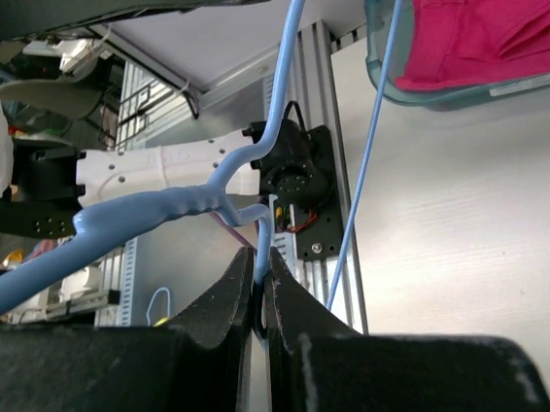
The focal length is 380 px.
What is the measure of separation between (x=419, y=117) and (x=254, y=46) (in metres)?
0.35

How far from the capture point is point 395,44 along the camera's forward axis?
1.648ft

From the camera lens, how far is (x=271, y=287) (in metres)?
0.10

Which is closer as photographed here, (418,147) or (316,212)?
(418,147)

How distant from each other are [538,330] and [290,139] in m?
0.31

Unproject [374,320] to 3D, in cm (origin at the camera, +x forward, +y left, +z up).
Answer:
(45.4, -11.8, -13.5)

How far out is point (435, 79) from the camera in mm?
424

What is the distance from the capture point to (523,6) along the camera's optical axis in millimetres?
378

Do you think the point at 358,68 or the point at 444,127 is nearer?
the point at 444,127

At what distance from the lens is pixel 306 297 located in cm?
9.3

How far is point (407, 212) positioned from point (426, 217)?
0.02 metres

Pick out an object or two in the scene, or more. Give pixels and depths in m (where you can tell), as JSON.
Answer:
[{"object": "teal basket", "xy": [381, 44], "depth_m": 0.469}, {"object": "blue wire hanger", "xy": [279, 92]}]

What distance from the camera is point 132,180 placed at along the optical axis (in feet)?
1.29

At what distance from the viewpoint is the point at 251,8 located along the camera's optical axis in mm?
611

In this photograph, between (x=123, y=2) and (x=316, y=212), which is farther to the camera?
(x=316, y=212)

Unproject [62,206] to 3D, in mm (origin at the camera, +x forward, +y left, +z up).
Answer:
(379, 215, 0)

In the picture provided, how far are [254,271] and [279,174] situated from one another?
32.6 centimetres

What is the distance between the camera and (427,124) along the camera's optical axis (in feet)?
1.58
